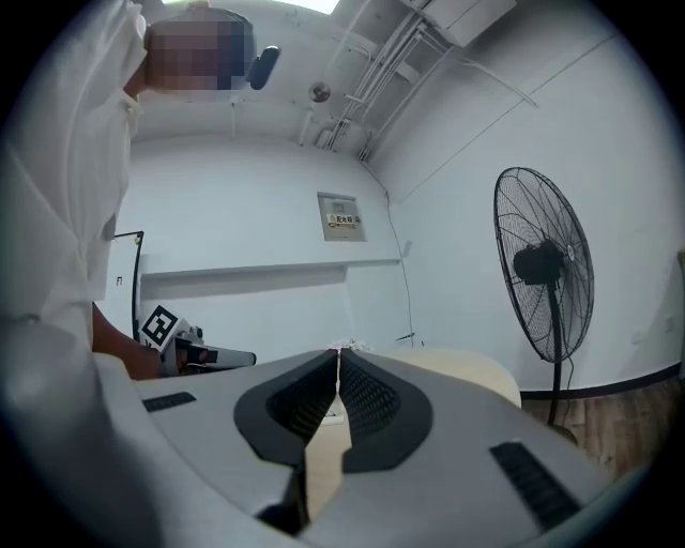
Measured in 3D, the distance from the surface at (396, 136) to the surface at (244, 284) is 2342 millimetres.
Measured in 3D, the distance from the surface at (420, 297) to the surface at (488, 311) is 708 millimetres.
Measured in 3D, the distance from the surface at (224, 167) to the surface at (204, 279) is 1075 millimetres.
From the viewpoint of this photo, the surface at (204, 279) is 1030 millimetres away.
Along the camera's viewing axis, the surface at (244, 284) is 1157 millimetres out.
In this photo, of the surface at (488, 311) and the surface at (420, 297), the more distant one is the surface at (420, 297).
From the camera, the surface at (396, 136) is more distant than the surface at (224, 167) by 434 millimetres.
